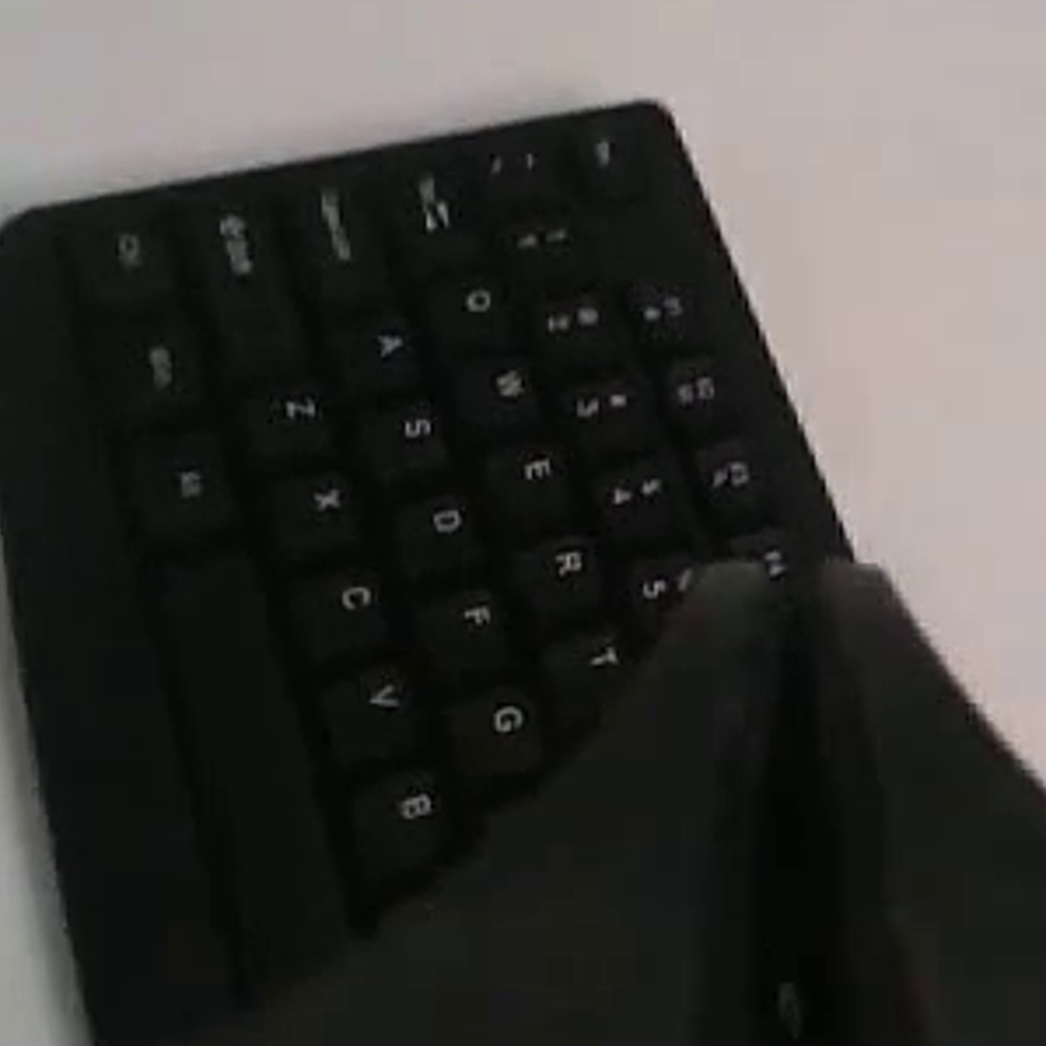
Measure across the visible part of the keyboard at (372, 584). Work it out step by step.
Real size ~ 14.5 cm
Opposite edges: (17, 652), (828, 497)
Apparent size = sqrt((828 - 17)**2 + (652 - 497)**2) = 826 px
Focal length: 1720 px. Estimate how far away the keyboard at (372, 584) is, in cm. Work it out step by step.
Depth = focal length * real size / apparent size = 1720 * 14.5 / 826 = 30.2 cm
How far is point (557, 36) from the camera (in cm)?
39.2
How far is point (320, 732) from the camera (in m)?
0.290
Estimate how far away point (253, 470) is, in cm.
30.9
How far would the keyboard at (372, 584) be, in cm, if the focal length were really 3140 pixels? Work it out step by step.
Depth = focal length * real size / apparent size = 3140 * 14.5 / 826 = 55.1 cm
